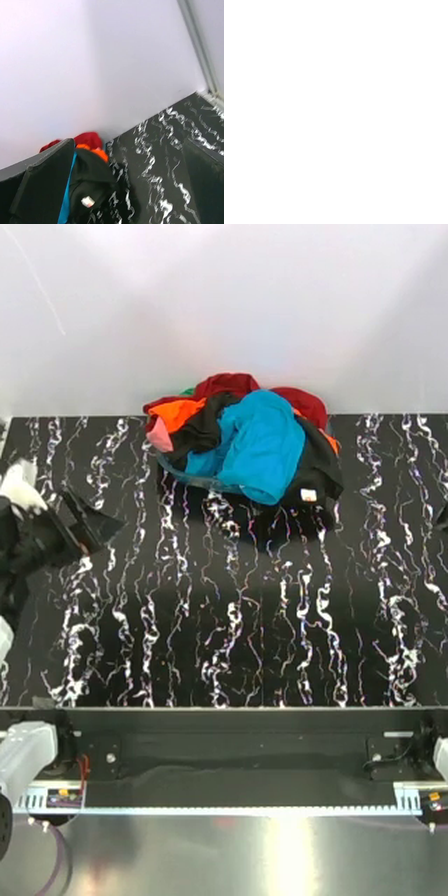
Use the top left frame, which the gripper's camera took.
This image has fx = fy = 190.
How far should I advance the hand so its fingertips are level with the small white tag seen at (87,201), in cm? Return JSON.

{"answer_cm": 5.7}

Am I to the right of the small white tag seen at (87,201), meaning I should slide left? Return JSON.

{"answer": true}

